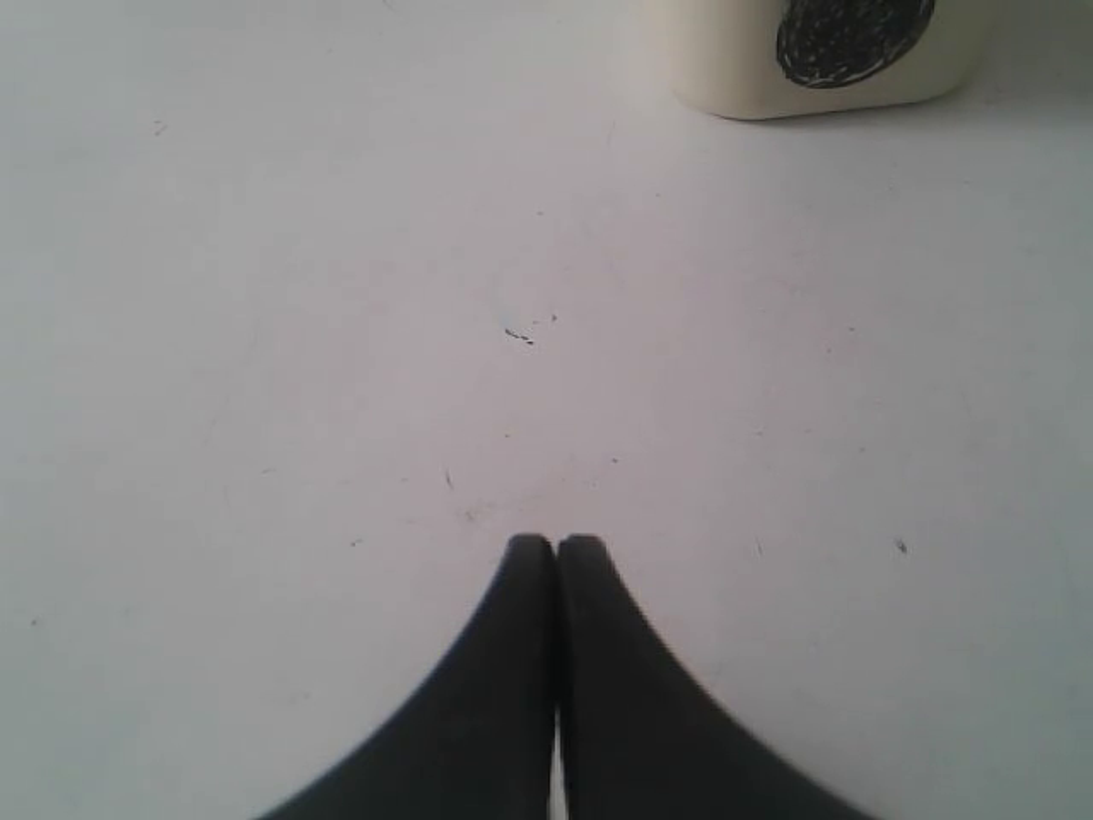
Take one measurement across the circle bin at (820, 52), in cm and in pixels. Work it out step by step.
Real size ≈ 16.3 cm
Edges: (668, 59), (979, 59)
Apparent size = 979 - 668 = 311 px
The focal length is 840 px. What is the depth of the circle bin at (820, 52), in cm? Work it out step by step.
Distance from the camera = focal length × real size / apparent size = 840 × 16.3 / 311 = 44.0 cm
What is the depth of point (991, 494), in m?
0.279
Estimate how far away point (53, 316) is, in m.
0.375
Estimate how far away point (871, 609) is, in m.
0.249
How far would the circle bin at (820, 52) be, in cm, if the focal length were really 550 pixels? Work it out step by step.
Distance from the camera = focal length × real size / apparent size = 550 × 16.3 / 311 = 28.8 cm
